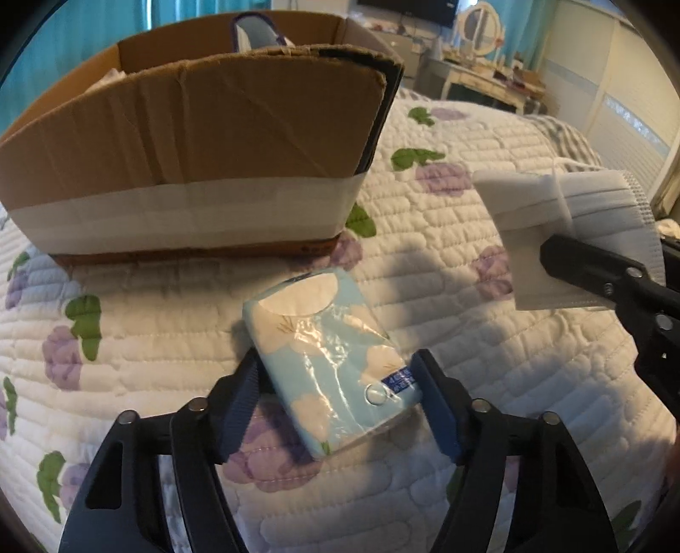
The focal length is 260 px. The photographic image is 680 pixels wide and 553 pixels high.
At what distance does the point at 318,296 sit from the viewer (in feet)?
0.370

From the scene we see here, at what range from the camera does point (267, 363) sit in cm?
9.8

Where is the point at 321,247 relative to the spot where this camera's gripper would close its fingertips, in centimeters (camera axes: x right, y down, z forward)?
(-0.8, -5.6, 1.0)

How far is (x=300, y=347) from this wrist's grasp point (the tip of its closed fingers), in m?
0.035

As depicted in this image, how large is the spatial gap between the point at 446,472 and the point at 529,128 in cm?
33.3

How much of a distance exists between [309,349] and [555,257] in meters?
0.113

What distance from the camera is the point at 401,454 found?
3.72 inches

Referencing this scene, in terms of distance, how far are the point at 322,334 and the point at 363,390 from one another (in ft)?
0.090

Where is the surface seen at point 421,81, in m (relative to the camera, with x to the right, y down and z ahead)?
(0.587, -1.425, 1.343)

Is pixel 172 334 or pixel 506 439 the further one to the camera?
pixel 172 334

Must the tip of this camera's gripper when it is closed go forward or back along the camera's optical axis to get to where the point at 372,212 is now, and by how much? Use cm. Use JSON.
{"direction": "forward", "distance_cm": 3.7}

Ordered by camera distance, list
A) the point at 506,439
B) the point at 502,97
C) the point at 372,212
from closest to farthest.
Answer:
the point at 506,439
the point at 372,212
the point at 502,97

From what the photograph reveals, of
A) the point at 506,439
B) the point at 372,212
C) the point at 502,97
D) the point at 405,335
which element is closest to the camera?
the point at 506,439

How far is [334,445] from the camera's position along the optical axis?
8.4cm

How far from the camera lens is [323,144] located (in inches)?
3.14

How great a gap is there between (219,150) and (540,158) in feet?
0.937

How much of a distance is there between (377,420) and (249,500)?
6.3cm

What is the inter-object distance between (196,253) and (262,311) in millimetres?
54

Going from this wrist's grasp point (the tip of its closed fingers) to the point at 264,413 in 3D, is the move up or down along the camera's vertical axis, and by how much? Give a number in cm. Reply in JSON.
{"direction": "down", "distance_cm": 1.9}

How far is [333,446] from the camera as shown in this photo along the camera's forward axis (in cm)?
8.4

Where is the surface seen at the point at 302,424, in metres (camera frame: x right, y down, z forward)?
(-0.013, 0.051, 0.087)

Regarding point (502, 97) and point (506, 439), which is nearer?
point (506, 439)

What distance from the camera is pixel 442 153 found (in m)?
0.194

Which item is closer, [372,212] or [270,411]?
[270,411]

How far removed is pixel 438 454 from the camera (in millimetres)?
94

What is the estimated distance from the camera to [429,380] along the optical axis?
92 mm

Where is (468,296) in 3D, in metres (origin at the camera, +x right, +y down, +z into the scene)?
(0.076, 0.006, 0.139)
